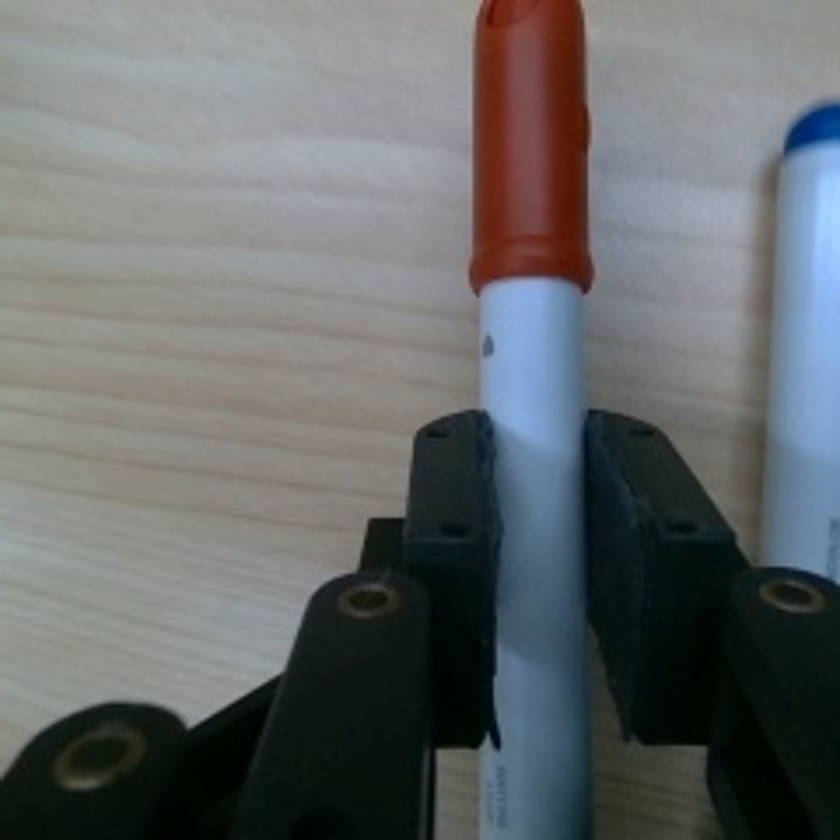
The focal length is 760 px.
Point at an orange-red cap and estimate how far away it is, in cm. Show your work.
Position in the image: (533, 131)
Edges: (474, 145), (586, 145)
Apparent span = 586 − 474 = 112 px
Actual span ≈ 1.4 cm
Depth = focal length × actual span ÷ apparent span = 760 × 1.4 ÷ 112 = 9.5 cm
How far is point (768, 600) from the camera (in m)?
0.068
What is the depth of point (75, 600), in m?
0.131
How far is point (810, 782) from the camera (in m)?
0.052
